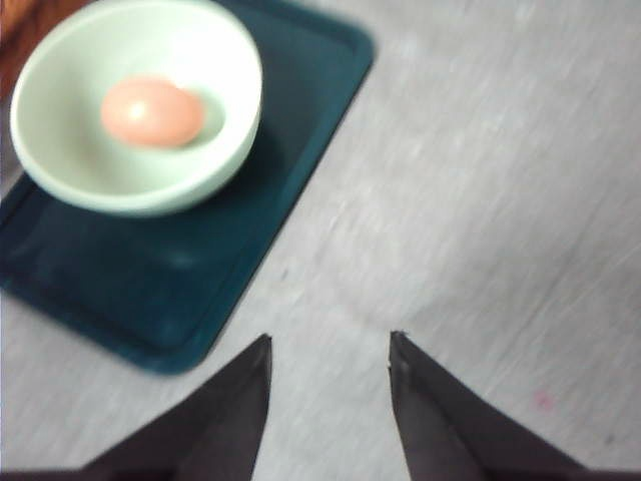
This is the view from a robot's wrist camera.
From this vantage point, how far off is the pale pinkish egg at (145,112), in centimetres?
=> 25.0 cm
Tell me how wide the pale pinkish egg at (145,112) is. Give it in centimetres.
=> 3.9 cm
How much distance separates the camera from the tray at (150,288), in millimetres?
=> 268 mm
